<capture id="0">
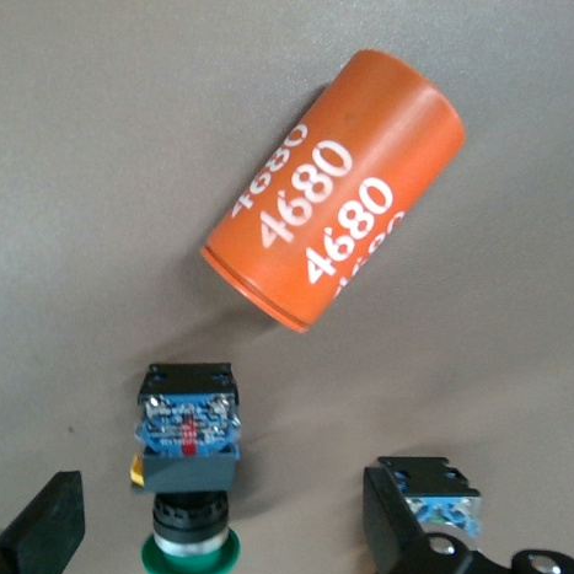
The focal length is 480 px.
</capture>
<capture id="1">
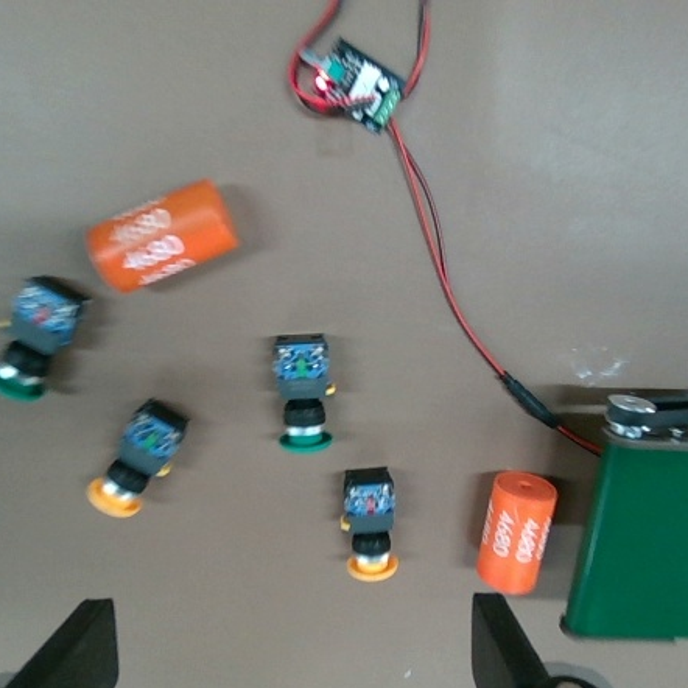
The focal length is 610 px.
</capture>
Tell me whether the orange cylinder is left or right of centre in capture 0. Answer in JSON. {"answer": "right"}
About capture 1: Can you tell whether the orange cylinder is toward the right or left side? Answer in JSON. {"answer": "left"}
